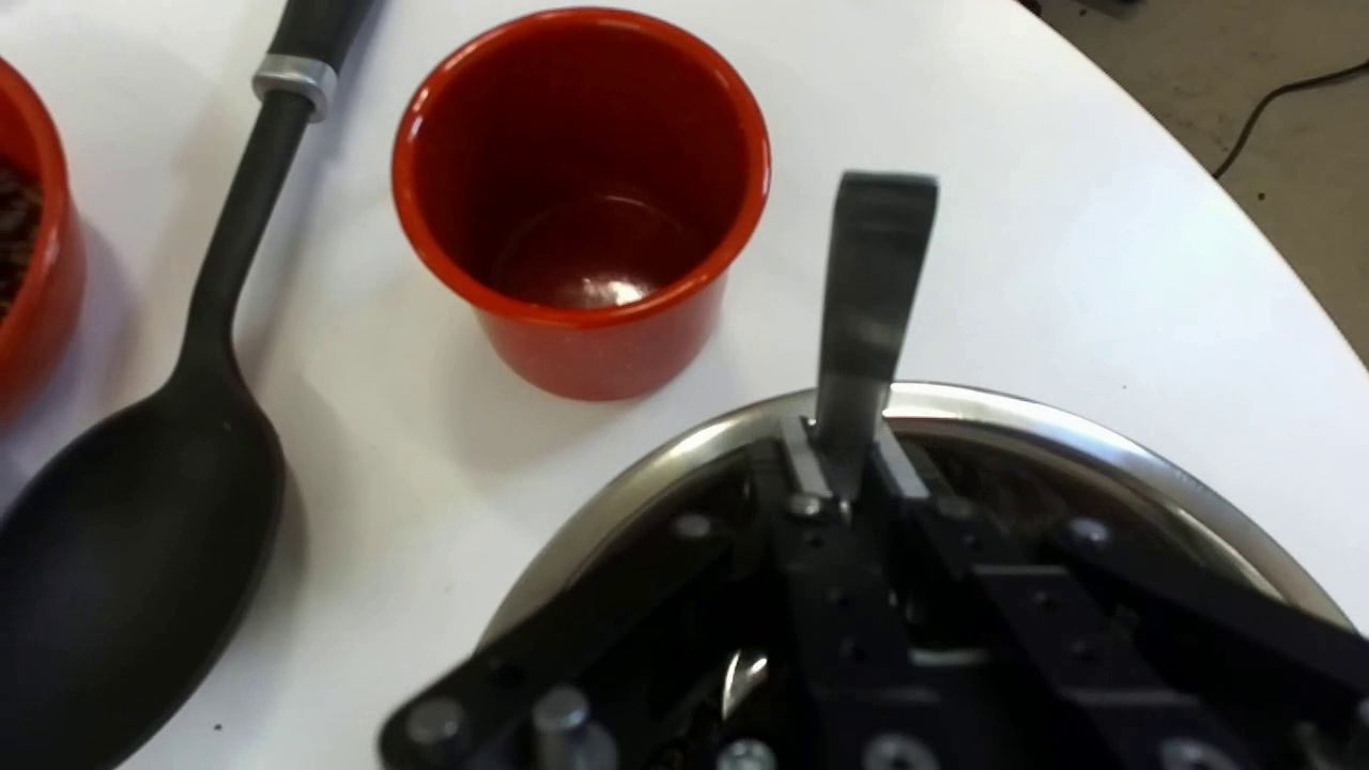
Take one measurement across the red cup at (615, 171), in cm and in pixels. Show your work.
Actual span ≈ 8.9 cm
Opposite edges: (463, 296), (736, 73)
Apparent span = sqrt((736 - 463)^2 + (296 - 73)^2) = 353 px
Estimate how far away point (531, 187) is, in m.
0.26
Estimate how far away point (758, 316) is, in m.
0.27
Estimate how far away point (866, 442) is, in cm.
15.4
